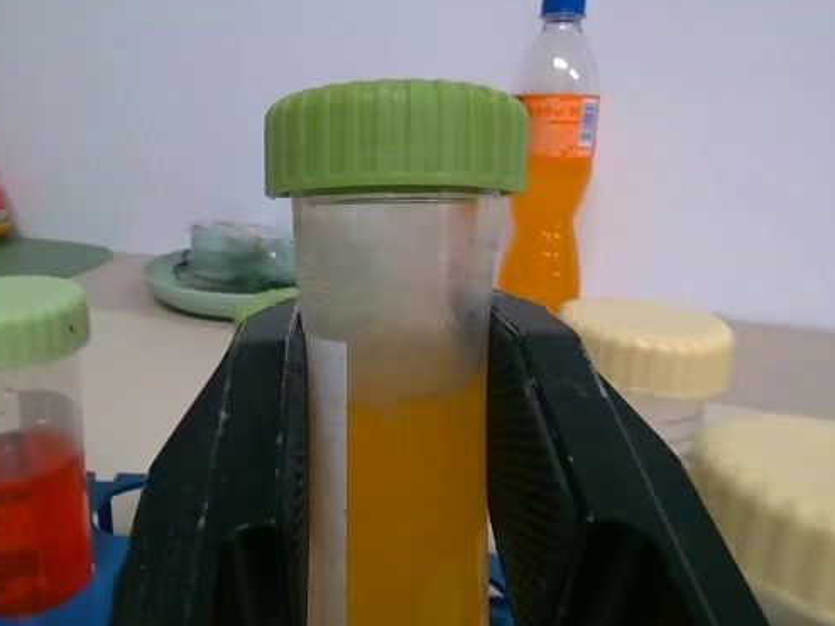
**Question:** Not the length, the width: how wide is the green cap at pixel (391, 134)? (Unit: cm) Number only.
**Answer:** 1.1

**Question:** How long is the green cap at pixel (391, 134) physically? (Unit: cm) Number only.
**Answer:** 3.1

